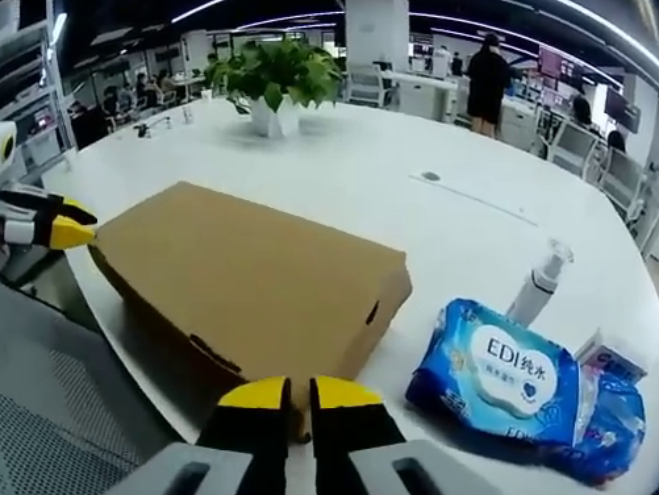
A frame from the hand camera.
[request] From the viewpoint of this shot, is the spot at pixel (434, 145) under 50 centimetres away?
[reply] Nope
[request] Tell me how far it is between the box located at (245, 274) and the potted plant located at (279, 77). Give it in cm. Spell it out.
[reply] Sixty-two centimetres
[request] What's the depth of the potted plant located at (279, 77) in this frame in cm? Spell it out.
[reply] Sixty-one centimetres
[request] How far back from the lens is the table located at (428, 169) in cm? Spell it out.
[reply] Fifty-nine centimetres
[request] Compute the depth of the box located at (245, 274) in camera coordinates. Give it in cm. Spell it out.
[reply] Nineteen centimetres
